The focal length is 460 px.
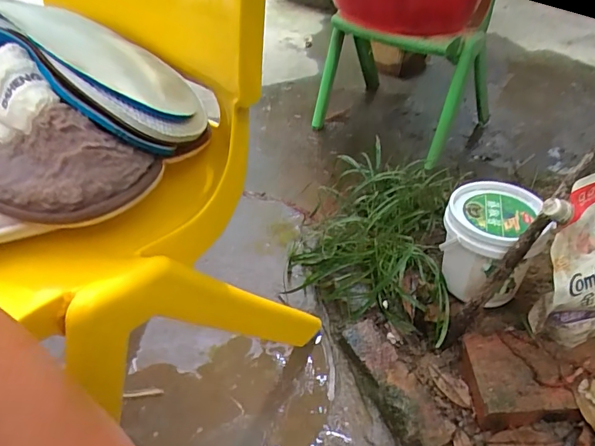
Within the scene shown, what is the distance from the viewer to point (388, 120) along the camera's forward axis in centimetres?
117.8

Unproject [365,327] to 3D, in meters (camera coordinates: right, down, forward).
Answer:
(0.089, 0.136, 0.595)

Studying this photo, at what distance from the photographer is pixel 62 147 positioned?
0.34 metres

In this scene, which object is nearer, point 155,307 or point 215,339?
point 155,307

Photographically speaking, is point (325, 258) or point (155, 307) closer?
point (155, 307)

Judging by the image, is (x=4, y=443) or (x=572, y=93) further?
(x=572, y=93)

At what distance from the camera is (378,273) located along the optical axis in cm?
63.2

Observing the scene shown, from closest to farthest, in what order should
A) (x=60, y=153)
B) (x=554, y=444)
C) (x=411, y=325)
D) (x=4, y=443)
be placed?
(x=4, y=443)
(x=60, y=153)
(x=554, y=444)
(x=411, y=325)

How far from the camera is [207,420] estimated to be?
1.779ft

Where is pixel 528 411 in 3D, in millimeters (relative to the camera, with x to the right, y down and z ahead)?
(260, 212, 498)

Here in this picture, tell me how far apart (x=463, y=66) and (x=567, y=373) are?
0.55 meters

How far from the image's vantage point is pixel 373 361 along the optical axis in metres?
0.56

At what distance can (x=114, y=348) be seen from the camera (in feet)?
1.14

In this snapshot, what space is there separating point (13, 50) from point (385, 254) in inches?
19.05

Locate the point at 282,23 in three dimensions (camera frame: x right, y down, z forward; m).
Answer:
(-0.044, -0.606, 1.400)

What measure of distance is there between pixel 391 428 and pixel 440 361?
4.41 inches

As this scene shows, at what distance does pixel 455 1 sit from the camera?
79.7 cm

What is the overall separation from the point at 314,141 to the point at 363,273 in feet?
1.57

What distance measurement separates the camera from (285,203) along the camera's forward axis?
0.84 meters

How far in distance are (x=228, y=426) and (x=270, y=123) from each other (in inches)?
27.73

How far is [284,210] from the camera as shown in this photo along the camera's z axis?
83.5 cm

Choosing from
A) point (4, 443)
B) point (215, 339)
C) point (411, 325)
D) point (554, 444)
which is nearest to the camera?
point (4, 443)

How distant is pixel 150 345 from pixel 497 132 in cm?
85.8
